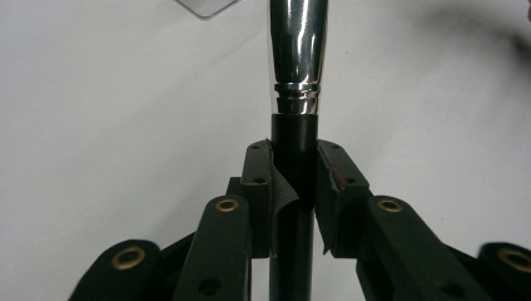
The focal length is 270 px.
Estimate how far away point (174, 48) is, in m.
0.23
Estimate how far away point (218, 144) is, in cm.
19.9
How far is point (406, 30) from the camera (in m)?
0.28
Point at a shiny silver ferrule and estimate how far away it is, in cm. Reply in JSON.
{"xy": [297, 15], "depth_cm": 7.6}
